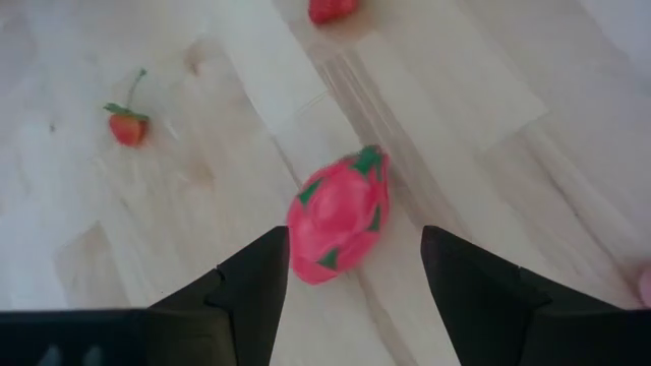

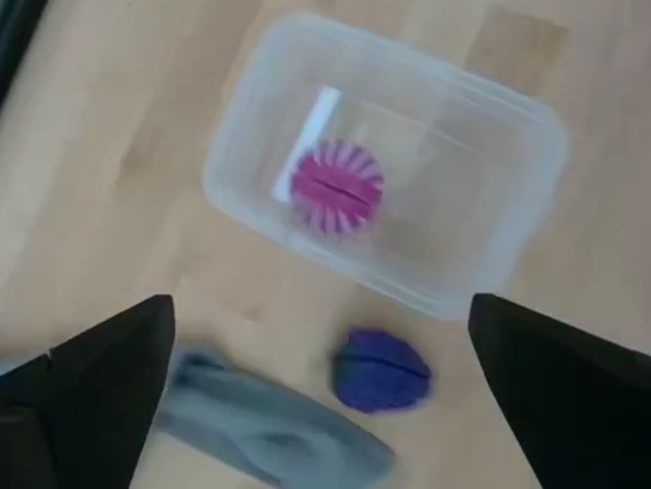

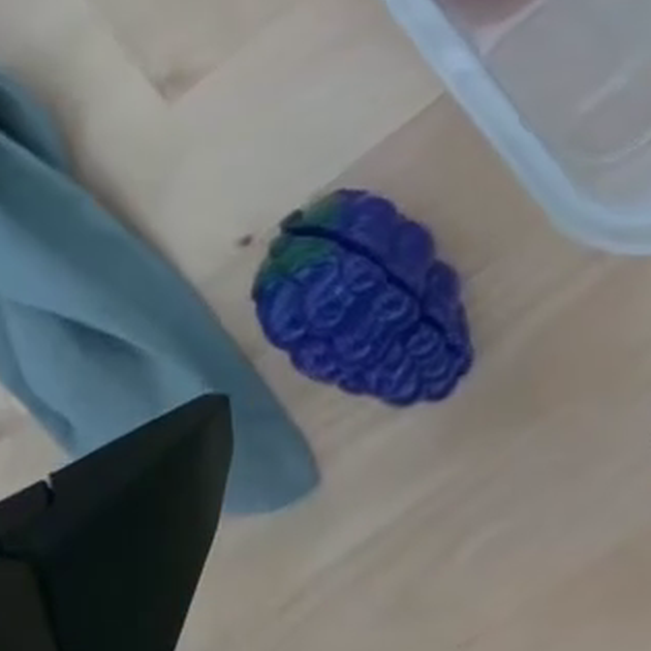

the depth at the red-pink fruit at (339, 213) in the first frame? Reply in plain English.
14.9 cm, roughly.

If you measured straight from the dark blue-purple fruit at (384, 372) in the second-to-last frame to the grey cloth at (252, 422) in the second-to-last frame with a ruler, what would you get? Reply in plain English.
Around 8.9 cm, point to point.

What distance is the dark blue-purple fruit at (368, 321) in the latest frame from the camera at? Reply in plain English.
It's 15.7 cm away.

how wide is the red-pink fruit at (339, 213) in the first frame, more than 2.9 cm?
Yes.

